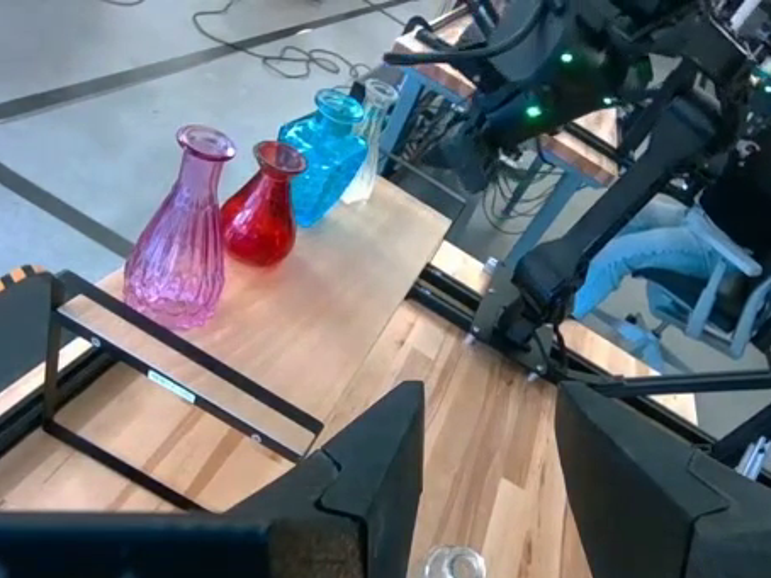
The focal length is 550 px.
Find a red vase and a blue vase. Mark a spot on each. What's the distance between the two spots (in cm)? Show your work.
Red vase: pixel (258, 211), depth ≈ 46.7 cm
Blue vase: pixel (318, 135), depth ≈ 50.5 cm
Difference in the image plane ≈ 8.8 cm
Depth difference = 50.5 − 46.7 = 3.8 cm
Distance = √(difference in the image plane² + depth difference²) = √(8.8² + 3.8²) = 9.6 cm
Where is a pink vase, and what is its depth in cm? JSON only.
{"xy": [175, 279], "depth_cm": 39.0}
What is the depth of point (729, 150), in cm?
61.4
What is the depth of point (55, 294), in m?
0.37
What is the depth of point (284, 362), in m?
0.43
